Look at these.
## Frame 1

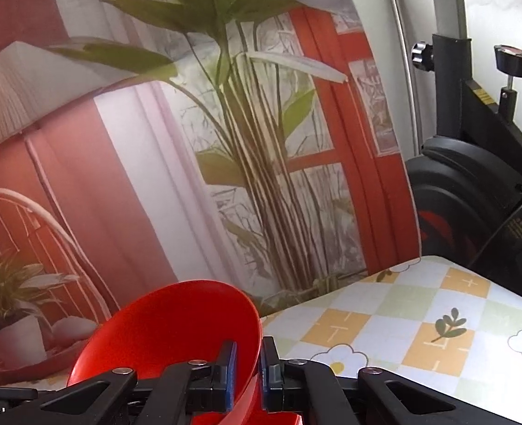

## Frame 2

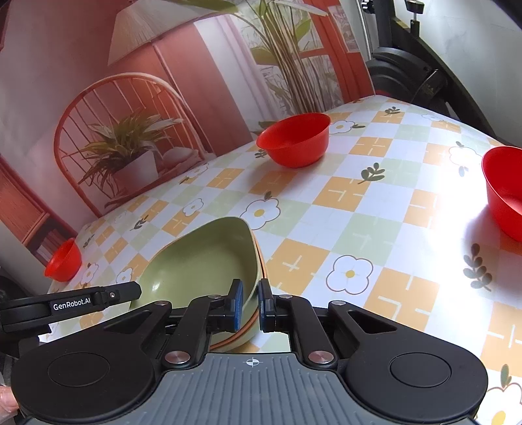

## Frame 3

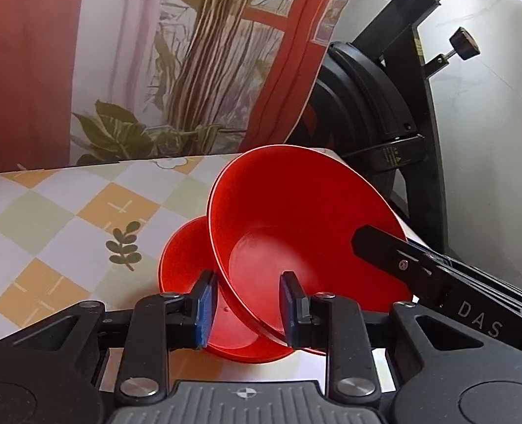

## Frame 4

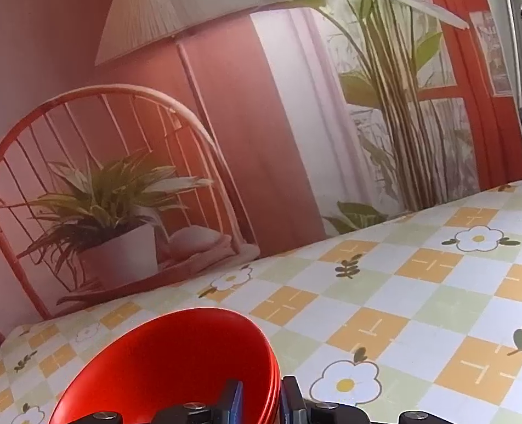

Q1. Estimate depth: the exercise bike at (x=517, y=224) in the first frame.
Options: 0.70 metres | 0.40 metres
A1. 0.40 metres

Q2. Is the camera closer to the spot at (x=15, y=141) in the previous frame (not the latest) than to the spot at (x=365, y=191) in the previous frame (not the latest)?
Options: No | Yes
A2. No

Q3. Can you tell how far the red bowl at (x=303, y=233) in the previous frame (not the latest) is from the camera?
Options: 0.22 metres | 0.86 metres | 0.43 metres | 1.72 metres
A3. 0.22 metres

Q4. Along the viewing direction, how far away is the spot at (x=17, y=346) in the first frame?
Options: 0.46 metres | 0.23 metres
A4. 0.46 metres

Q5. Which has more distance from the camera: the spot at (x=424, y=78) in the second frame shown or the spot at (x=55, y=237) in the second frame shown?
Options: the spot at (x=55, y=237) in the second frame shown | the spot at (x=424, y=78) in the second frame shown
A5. the spot at (x=55, y=237) in the second frame shown

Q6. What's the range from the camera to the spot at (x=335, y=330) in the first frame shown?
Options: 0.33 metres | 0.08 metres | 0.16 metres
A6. 0.33 metres

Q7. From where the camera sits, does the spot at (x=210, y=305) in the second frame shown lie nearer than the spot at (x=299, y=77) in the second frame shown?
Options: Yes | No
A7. Yes

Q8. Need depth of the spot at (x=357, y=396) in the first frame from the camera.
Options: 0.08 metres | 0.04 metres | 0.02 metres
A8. 0.08 metres

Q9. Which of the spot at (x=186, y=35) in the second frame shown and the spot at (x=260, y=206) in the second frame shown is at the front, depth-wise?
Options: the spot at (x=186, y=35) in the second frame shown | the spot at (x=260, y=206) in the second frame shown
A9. the spot at (x=260, y=206) in the second frame shown

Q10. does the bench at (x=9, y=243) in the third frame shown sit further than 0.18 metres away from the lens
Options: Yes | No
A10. Yes

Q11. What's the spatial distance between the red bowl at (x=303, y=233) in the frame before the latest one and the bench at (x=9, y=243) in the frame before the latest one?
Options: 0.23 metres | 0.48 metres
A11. 0.23 metres

